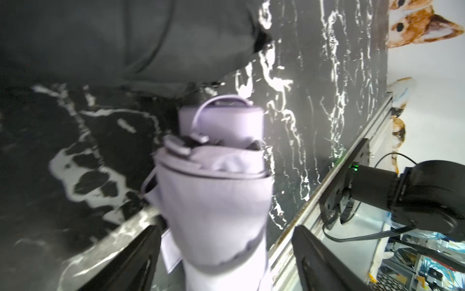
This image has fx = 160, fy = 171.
Q: need to line up on the folded lilac fabric umbrella seen at (213, 201), how much each way
Roughly is fine. Answer in a sentence.
A: The horizontal and vertical correction to target the folded lilac fabric umbrella seen at (213, 201) is 1 cm to the left and 3 cm up.
Q: i need the depth for the folded lilac fabric umbrella seen at (213, 201)
Roughly is fine. Answer in a sentence.
A: The camera's distance to the folded lilac fabric umbrella seen at (213, 201) comes out to 7 cm.
